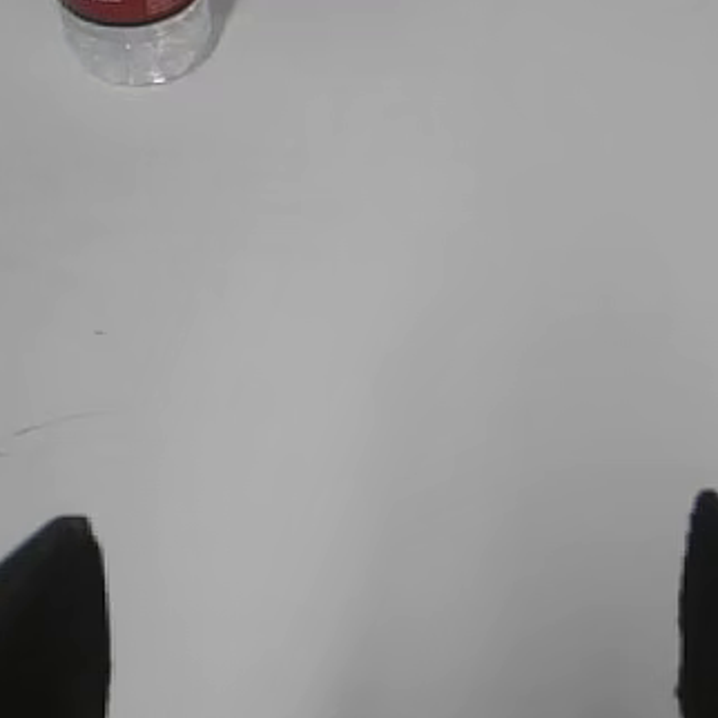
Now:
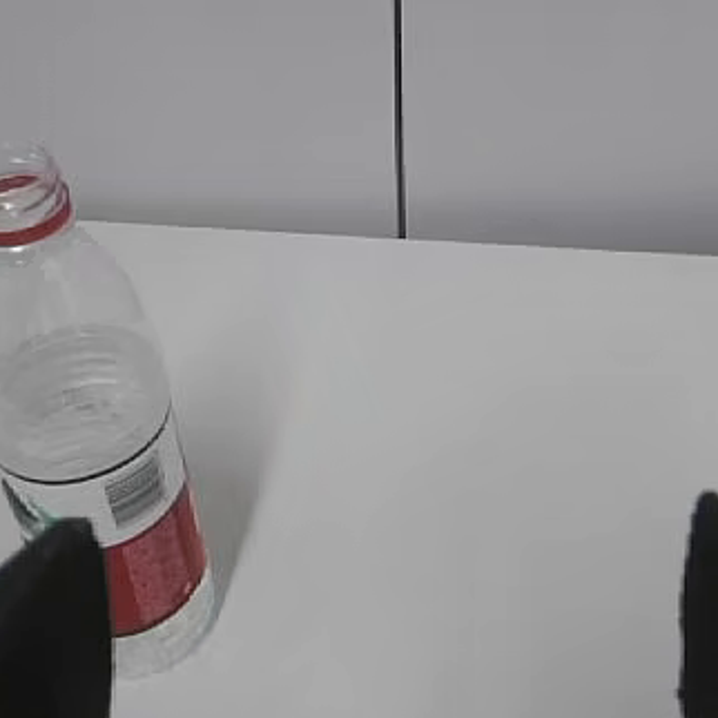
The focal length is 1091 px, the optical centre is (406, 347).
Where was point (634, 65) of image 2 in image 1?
out of view
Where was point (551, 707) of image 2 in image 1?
[517, 129]
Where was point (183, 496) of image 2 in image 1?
out of view
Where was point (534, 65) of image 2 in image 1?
out of view
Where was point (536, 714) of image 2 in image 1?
[502, 133]
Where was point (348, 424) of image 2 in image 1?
out of view
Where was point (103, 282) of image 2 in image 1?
out of view
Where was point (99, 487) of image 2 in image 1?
out of view
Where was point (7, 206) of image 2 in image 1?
out of view
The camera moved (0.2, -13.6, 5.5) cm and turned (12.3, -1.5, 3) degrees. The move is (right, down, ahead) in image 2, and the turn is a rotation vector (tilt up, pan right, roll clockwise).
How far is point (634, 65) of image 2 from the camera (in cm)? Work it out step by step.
Same point in image 1: out of view, so can't triangulate
Depth by eye ≈ 59.6 cm
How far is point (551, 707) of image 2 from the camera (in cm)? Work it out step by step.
Same point in image 1: (517, 129)
Lens distortion: small
With the camera's turn undone = (517, 129) rotated by (-12.3, 1.5, -3) degrees = (538, 360)
Parallax in y = 360 − 707 = -347 px
Pixels from centre = 360 − 347 = 13 px
Depth = (focal length × move down − pixels from centre × move ahead) ÷ parallax = (1091 × (-13.6) − 13 × 5.5) ÷ (-347) = (-14837.6 − 71.5) ÷ (-347) = -14909.1 ÷ (-347) = 43.0 cm
